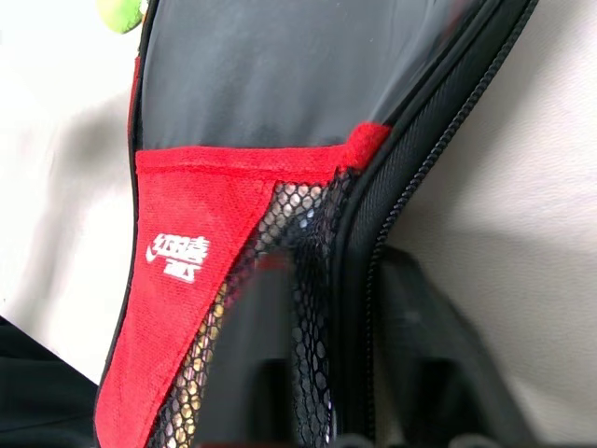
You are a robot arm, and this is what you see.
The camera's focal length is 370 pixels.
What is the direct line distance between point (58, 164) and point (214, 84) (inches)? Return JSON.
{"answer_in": 9.1}
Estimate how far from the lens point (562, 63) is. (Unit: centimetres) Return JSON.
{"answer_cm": 8.6}
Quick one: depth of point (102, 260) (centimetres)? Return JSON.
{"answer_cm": 23.2}
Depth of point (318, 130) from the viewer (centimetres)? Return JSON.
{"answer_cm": 10.6}
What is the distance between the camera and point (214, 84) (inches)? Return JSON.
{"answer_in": 5.4}
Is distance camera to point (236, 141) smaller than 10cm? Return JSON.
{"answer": false}
